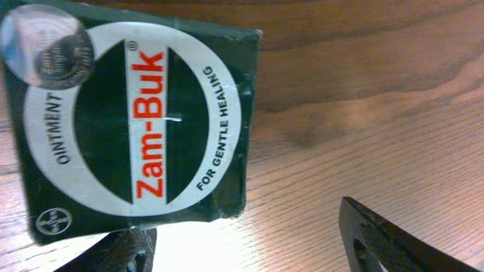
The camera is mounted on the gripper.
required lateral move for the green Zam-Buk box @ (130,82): Left.
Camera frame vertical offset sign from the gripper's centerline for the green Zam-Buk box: Up.
